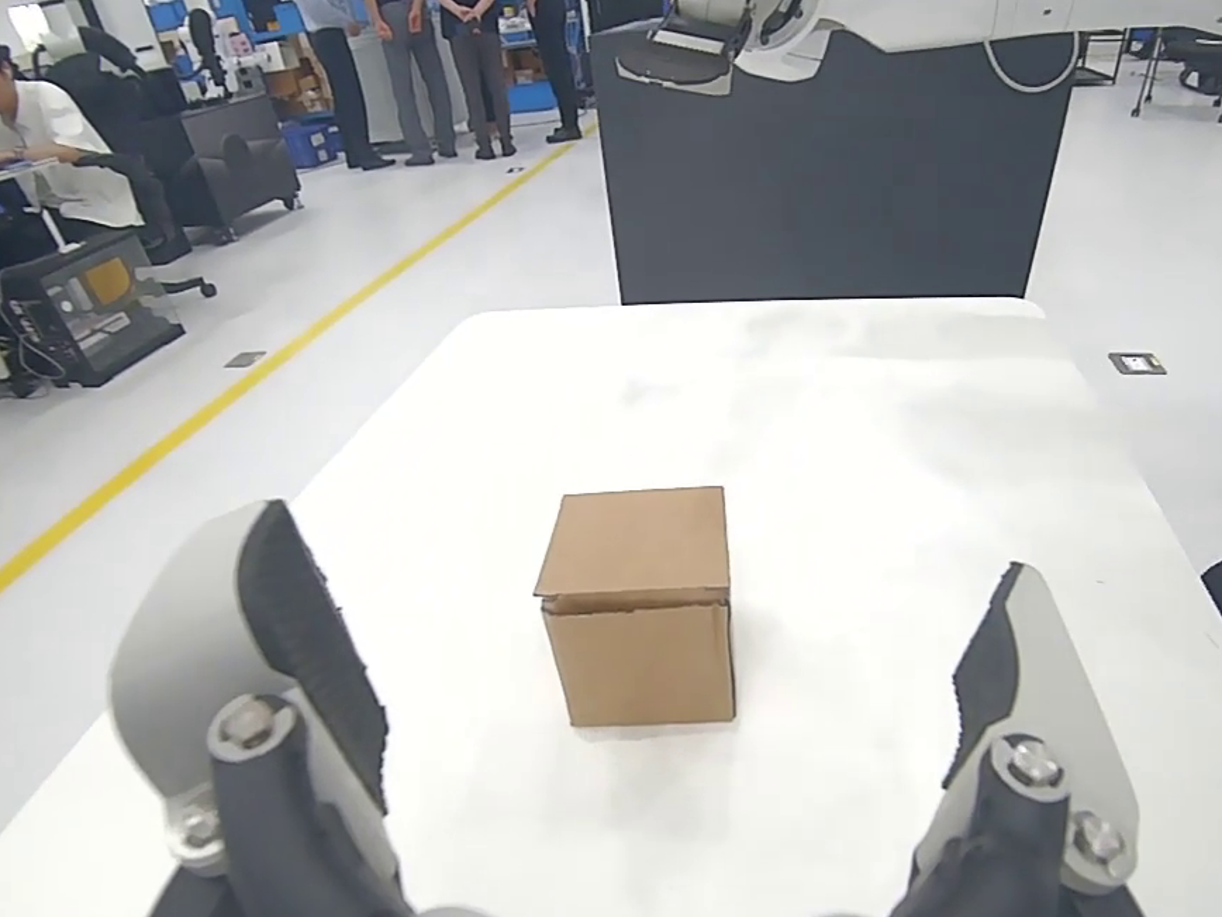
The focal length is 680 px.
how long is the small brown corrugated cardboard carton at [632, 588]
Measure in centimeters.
Around 11.1 centimeters, longest side.

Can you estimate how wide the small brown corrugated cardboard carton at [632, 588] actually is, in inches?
Looks like 3.0 inches.

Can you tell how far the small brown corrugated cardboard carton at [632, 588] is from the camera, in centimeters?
Close to 27.6 centimeters.

